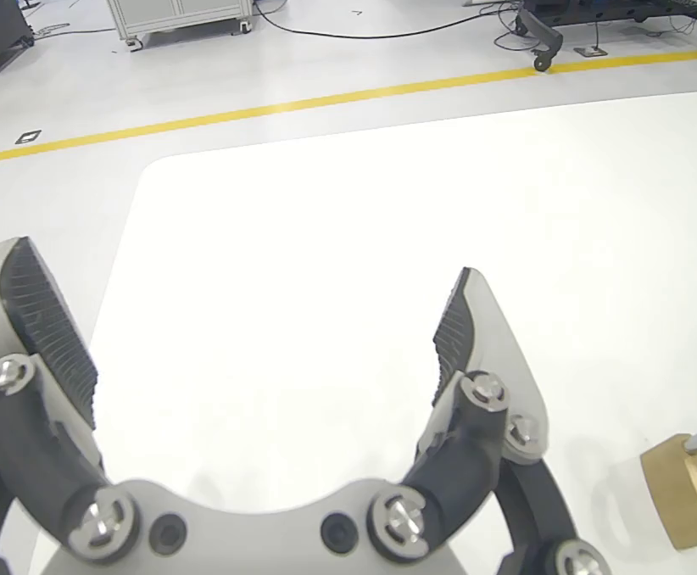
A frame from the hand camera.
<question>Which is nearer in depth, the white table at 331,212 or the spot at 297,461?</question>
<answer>The spot at 297,461.</answer>
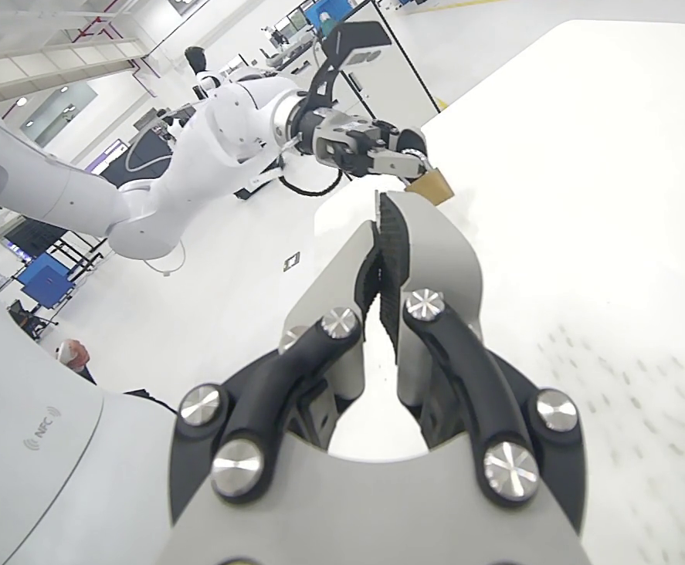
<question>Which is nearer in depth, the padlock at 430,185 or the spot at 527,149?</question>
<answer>The padlock at 430,185.</answer>
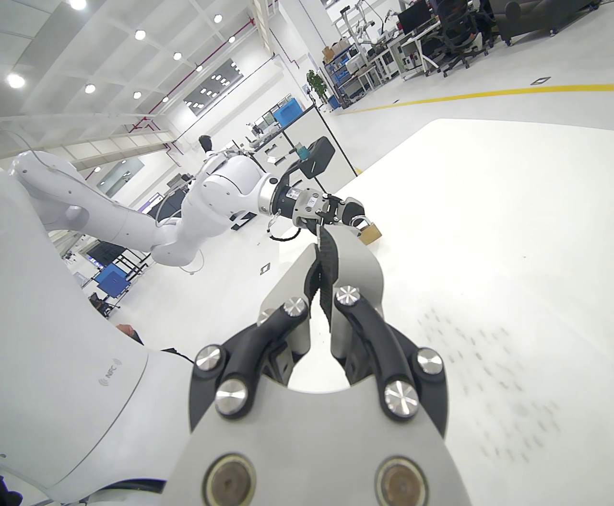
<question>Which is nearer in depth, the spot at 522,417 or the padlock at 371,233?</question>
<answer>The spot at 522,417.</answer>
